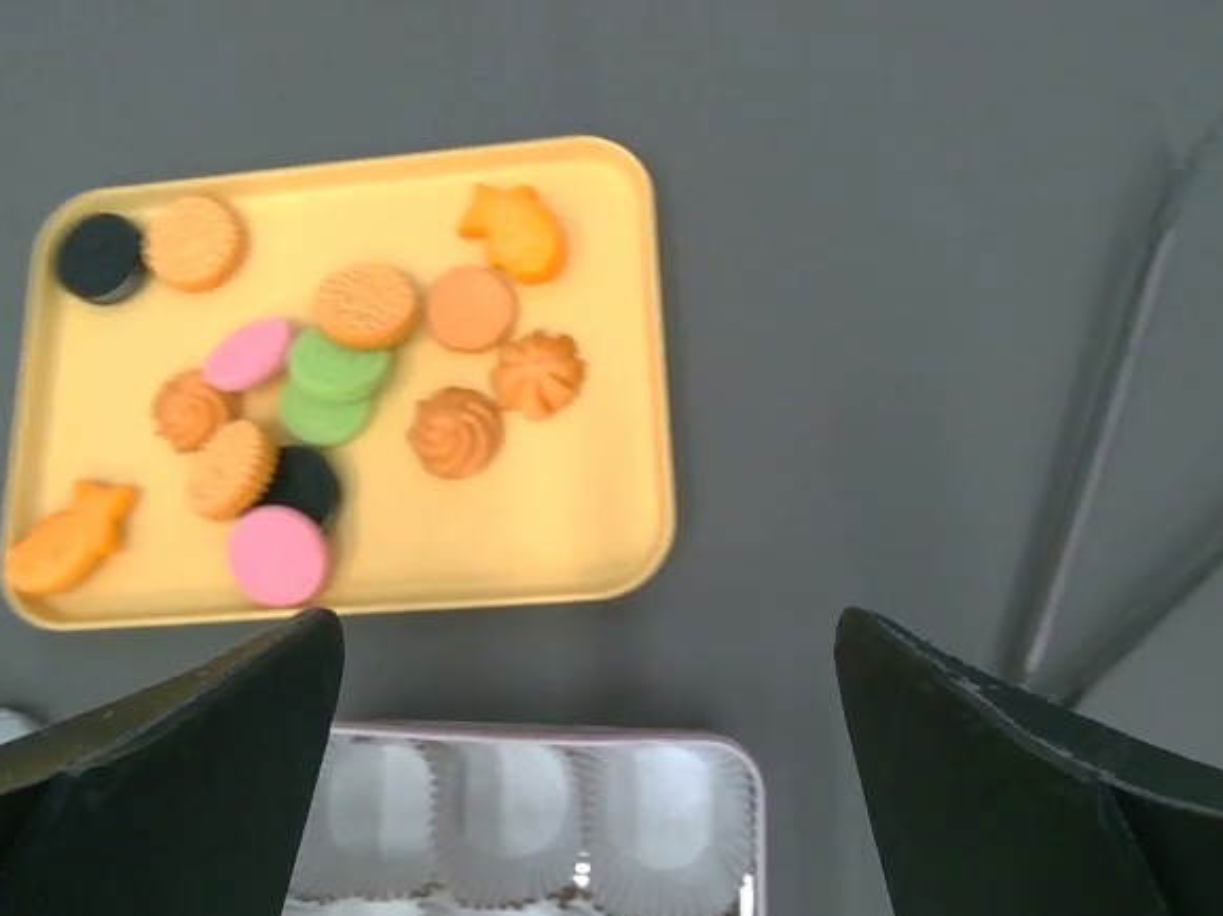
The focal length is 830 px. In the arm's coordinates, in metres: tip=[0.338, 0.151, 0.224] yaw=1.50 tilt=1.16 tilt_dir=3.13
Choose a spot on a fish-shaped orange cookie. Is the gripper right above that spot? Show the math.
Fish-shaped orange cookie: at (64, 548)
Where the gripper would land: (651, 699)
Gap right in the picture ≈ -0.260 m
Gap up in the picture ≈ 0.063 m
Picture right, in the arm's axes = (cos(yaw), sin(yaw)) = (cos(1.50), sin(1.50)) = (0.071, 0.997)
Picture up, in the arm's axes = (-sin(yaw), cos(yaw)) = (-0.997, 0.071)
Move = gap right * picture right + gap up * picture up = -0.260 * (0.071, 0.997) + 0.063 * (-0.997, 0.071) = (-0.081, -0.255) m
New position = tip + move = (0.338, 0.151) + (-0.081, -0.255) = (0.257, -0.104) m
Distance to move = sqrt((-0.081)^2 + (-0.255)^2) = 0.268 m
Lined up (within 0.02 m)? 0.268 >= 0.02, so no
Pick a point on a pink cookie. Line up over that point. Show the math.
Pink cookie: at (276, 548)
Where the gripper would land: (651, 699)
Gap right in the picture ≈ -0.159 m
Gap up in the picture ≈ 0.061 m
Picture right, in the arm's axes = (cos(yaw), sin(yaw)) = (cos(1.50), sin(1.50)) = (0.071, 0.997)
Picture up, in the arm's axes = (-sin(yaw), cos(yaw)) = (-0.997, 0.071)
Move = gap right * picture right + gap up * picture up = -0.159 * (0.071, 0.997) + 0.061 * (-0.997, 0.071) = (-0.072, -0.154) m
New position = tip + move = (0.338, 0.151) + (-0.072, -0.154) = (0.266, -0.003) m
Distance to move = sqrt((-0.072)^2 + (-0.154)^2) = 0.170 m
Lined up already (within 0.02 m)? 0.170 >= 0.02, so no
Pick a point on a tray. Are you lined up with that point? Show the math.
Tray: at (568, 519)
Where the gripper would land: (651, 699)
Gap right in the picture ≈ -0.036 m
Gap up in the picture ≈ 0.077 m
Picture right, in the arm's axes = (cos(yaw), sin(yaw)) = (cos(1.50), sin(1.50)) = (0.071, 0.997)
Picture up, in the arm's axes = (-sin(yaw), cos(yaw)) = (-0.997, 0.071)
Move = gap right * picture right + gap up * picture up = -0.036 * (0.071, 0.997) + 0.077 * (-0.997, 0.071) = (-0.079, -0.030) m
New position = tip + move = (0.338, 0.151) + (-0.079, -0.030) = (0.259, 0.121) m
Distance to move = sqrt((-0.079)^2 + (-0.030)^2) = 0.085 m
Lined up (within 0.02 m)? 0.085 >= 0.02, so no
